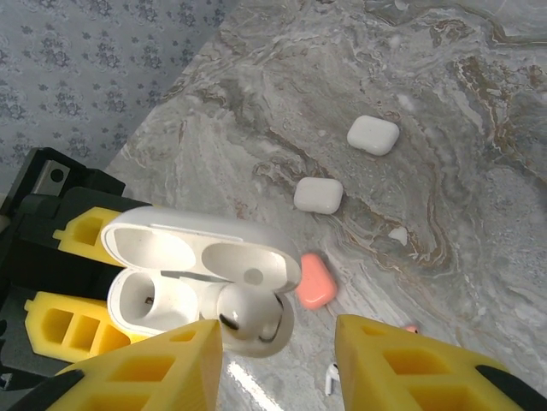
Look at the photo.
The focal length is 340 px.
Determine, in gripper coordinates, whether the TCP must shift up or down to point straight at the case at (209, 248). You'd move up.
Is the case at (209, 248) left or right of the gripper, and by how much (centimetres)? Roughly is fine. About 2 centimetres left, I think.
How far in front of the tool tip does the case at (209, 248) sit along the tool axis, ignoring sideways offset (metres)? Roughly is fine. 0.01 metres in the pointing direction.
